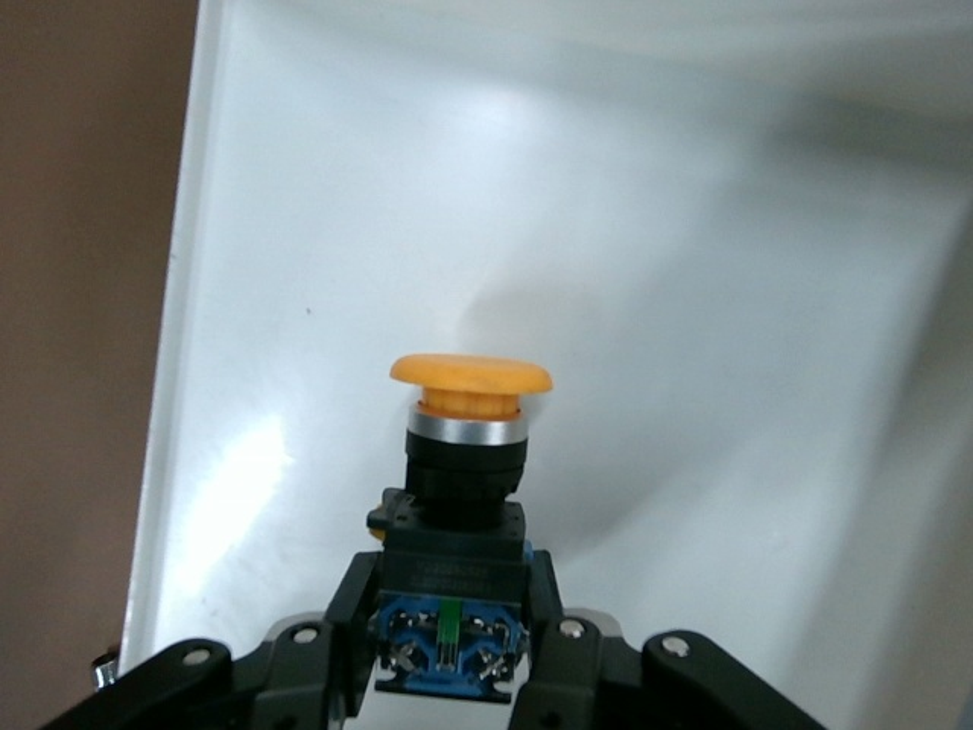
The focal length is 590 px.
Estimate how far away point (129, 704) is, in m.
0.094
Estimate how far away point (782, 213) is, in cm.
17.3
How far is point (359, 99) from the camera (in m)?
0.166
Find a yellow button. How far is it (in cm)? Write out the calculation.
Pixel: (464, 387)
Edge pixels: (414, 384), (545, 392)
Size in the image = √((545 - 414)² + (392 - 384)²) = 131 px
Physical size ≈ 3.2 cm
Distance from the camera = focal length · physical size / size in the image = 590 · 3.2 / 131 = 14.4 cm
